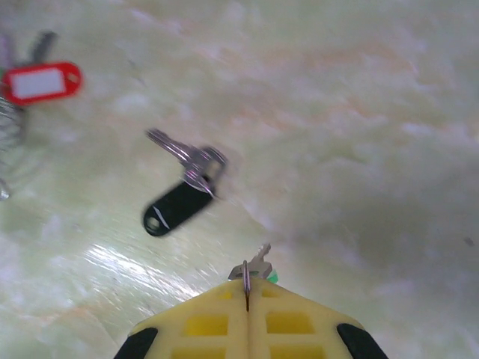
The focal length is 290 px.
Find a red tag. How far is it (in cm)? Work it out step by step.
Position in the image: (28, 85)
Opposite edges: (39, 65), (44, 100)
Span in pixels = sqrt((44 - 39)^2 + (100 - 65)^2) = 35 px
Real span: about 2.3 cm
Depth = focal length * real span / span in pixels = 290 * 2.3 / 35 = 19.1 cm
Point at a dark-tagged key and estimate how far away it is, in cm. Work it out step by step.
Position in the image: (170, 211)
Opposite edges: (146, 229), (200, 190)
Span in pixels = sqrt((200 - 146)^2 + (229 - 190)^2) = 67 px
Real span: about 4.1 cm
Depth = focal length * real span / span in pixels = 290 * 4.1 / 67 = 17.7 cm
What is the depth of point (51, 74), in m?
0.186
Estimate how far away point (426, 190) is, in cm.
16.0
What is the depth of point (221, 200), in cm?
17.2
